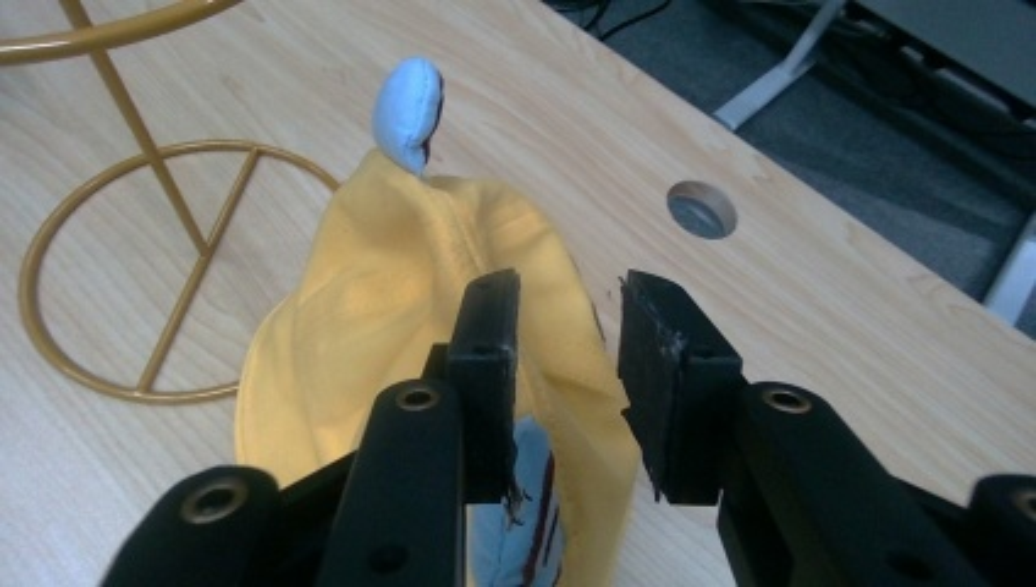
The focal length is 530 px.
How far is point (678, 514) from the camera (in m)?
0.25
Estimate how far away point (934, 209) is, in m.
1.33
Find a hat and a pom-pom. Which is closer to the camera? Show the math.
Hat: at (379, 331), depth ≈ 18.3 cm
Pom-pom: at (406, 111), depth ≈ 15.0 cm
Comparison: 15.0 < 18.3
Closer: pom-pom
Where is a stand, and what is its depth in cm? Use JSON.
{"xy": [201, 275], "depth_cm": 27.2}
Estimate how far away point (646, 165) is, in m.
0.37
